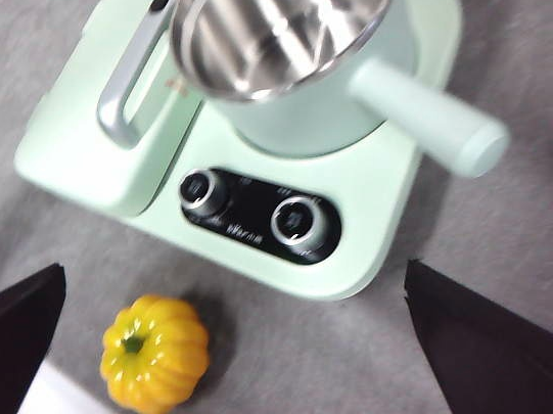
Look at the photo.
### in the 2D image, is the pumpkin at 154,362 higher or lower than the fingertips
lower

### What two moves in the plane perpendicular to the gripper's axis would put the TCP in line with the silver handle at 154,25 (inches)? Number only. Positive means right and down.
[-2.5, -1.8]

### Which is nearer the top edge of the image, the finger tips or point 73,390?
the finger tips

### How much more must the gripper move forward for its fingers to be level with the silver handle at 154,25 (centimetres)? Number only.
27.9

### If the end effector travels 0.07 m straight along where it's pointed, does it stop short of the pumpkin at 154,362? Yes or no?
yes

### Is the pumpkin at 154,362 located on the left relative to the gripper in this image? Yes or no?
yes

